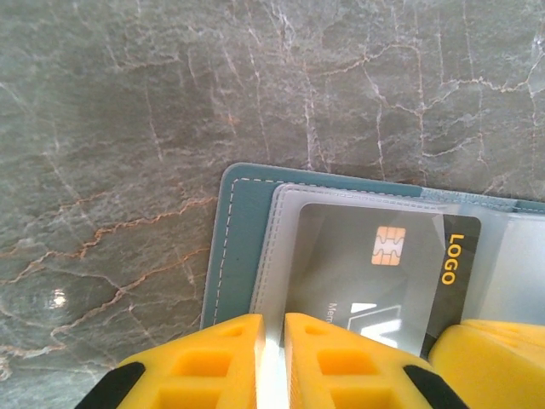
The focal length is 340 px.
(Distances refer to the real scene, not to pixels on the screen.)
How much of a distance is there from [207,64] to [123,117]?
21 millimetres

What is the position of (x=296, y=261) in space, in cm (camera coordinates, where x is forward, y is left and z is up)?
(8.9, -0.8, -1.5)

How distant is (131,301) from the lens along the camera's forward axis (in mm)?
84

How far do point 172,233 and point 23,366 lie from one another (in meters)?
0.05

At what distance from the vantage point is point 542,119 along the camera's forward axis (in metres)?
0.11

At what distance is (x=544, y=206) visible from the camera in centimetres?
12.4

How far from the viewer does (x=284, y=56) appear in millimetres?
78

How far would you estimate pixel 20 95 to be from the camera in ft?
0.21

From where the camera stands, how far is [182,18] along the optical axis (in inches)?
2.69

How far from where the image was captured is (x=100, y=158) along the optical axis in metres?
0.07

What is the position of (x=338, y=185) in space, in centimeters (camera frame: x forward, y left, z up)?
(9.1, -1.9, 0.5)

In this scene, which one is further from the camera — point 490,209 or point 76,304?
point 490,209

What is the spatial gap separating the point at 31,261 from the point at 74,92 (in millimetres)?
38

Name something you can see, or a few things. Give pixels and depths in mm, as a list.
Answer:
- stone table (128, 128): 72 mm

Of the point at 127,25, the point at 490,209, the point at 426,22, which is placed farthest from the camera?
the point at 490,209

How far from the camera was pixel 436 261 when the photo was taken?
9.8 centimetres

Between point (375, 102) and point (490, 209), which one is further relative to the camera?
point (490, 209)

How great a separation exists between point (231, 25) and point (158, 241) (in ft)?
0.17
